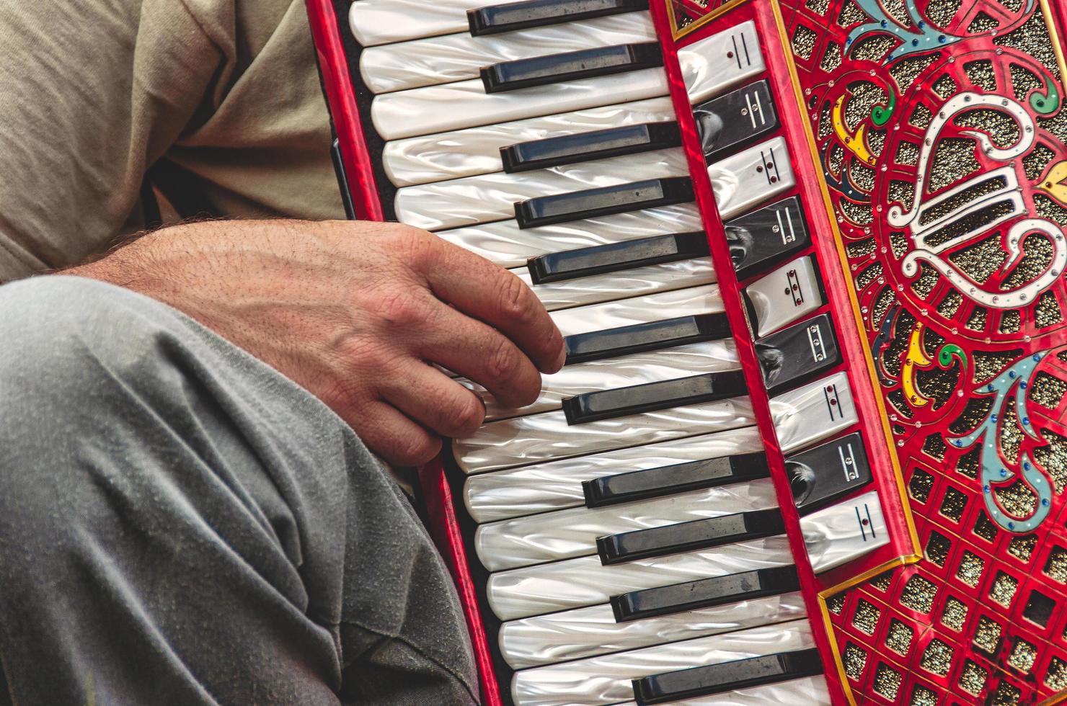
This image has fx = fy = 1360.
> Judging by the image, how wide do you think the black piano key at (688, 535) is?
0.012 meters
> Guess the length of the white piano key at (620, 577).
My estimate is 0.130 meters.
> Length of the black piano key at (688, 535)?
Looks like 0.079 meters.
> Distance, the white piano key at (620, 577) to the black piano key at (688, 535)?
Roughly 0.034 meters.
